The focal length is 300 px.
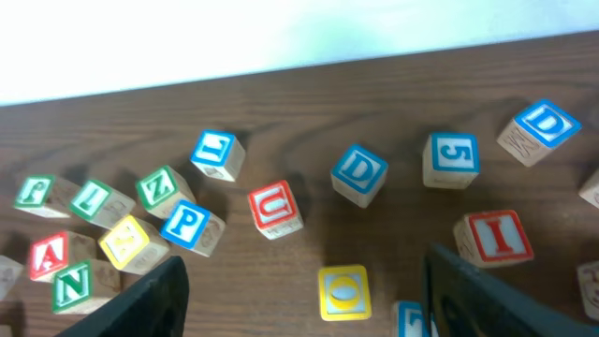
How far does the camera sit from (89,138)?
0.316 metres

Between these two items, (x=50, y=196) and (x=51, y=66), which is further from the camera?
(x=51, y=66)

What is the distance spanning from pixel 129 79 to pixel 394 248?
1.014 ft

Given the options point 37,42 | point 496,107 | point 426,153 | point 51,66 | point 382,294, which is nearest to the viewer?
point 382,294

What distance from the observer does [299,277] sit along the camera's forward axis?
8.65 inches

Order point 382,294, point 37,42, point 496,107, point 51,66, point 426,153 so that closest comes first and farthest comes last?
point 382,294 → point 426,153 → point 496,107 → point 37,42 → point 51,66

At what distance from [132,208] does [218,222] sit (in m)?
0.092

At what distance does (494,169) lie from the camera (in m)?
0.229

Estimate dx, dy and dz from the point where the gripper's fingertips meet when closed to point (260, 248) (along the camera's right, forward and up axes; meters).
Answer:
(-0.027, 0.139, -0.028)

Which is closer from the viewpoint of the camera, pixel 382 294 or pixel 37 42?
pixel 382 294

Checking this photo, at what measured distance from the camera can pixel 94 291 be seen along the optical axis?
0.212 m

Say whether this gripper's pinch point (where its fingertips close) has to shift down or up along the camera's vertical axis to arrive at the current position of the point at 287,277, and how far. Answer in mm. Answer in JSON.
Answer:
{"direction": "down", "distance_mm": 46}

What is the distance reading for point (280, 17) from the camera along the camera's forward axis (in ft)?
0.825

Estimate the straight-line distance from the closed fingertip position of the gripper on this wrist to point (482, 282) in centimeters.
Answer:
5.1

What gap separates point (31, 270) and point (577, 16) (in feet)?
1.558

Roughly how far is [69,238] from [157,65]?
0.176 metres

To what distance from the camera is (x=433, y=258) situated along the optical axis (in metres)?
0.090

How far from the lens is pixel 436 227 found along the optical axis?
218 mm

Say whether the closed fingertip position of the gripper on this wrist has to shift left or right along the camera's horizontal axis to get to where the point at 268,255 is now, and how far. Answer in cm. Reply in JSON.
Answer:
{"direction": "left", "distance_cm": 2.1}

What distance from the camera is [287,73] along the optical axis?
1.003 ft

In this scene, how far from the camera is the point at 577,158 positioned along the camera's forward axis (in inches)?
8.73

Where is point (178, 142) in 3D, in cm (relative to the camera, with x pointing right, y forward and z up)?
(-11.4, 29.2, 2.4)

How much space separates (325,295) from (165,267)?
124 millimetres

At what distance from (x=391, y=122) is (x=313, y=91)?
0.262ft

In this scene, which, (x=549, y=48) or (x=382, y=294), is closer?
(x=382, y=294)

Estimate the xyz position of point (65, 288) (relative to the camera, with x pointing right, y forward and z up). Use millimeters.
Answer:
(-165, 214, -87)

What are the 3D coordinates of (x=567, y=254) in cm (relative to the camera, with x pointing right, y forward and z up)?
(17.8, 19.7, -5.7)
